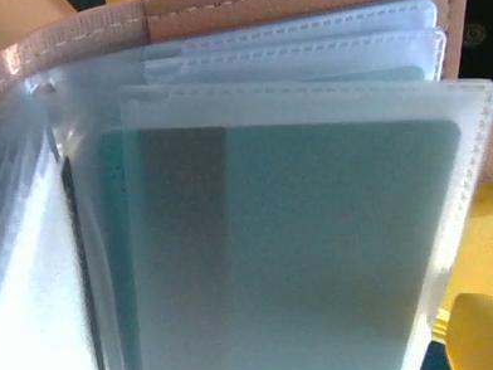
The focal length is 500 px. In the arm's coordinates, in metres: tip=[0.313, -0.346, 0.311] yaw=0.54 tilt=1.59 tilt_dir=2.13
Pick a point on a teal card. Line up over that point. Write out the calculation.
Teal card: at (326, 246)
Going straight down, the gripper lands at: (206, 317)
Gap right in the image ≈ 0.005 m
Gap up in the image ≈ 0.001 m
Image right, in the arm's axes = (cos(yaw), sin(yaw)) = (cos(0.54), sin(0.54)) = (0.858, 0.514)
Image up, in the arm's axes = (-sin(yaw), cos(yaw)) = (-0.514, 0.858)
Move = gap right × image right + gap up × image up = 0.005 × (0.858, 0.514) + 0.001 × (-0.514, 0.858) = (0.004, 0.003) m
Target = tip + move = (0.313, -0.346) + (0.004, 0.003) = (0.317, -0.343) m
Length of the move = √(0.004² + 0.003²) = 0.005 m
Lined up to begin with (within 0.02 m)? 0.005 < 0.02, so yes
